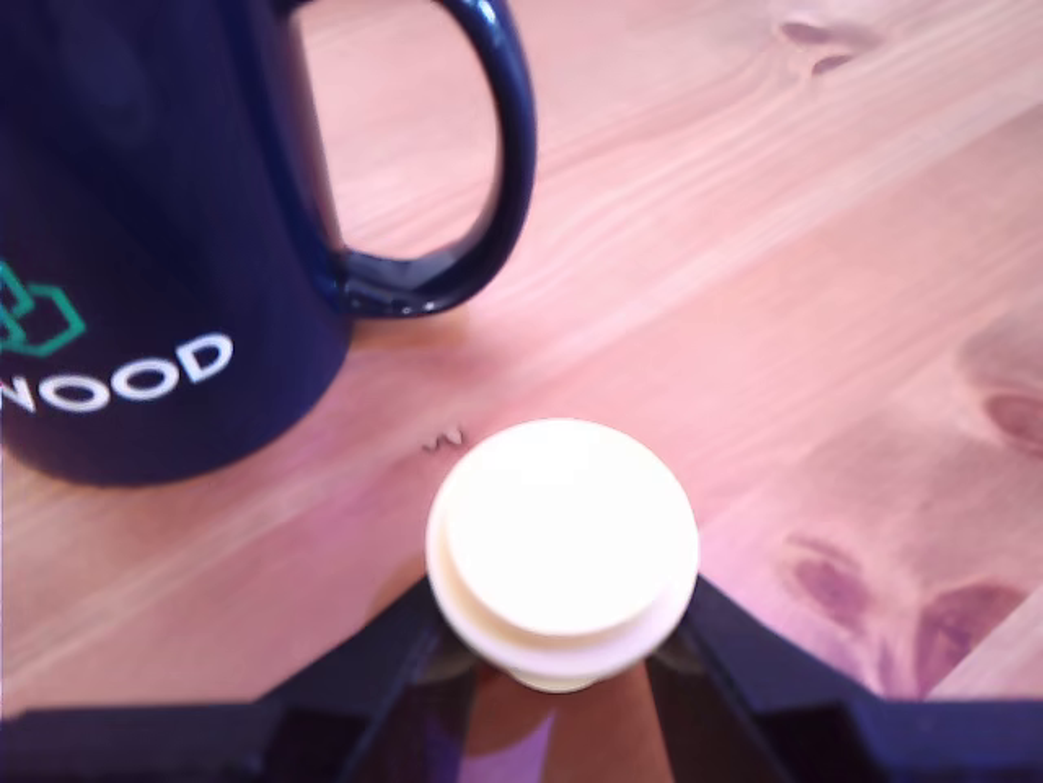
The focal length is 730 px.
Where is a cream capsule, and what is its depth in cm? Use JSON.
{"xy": [563, 548], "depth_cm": 9.8}
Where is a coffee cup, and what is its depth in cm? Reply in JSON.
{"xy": [149, 243], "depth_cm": 9.9}
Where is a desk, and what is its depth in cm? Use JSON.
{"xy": [849, 243], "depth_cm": 19.2}
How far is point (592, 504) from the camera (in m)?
0.102
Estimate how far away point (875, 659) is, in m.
0.134
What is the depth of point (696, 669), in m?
0.089
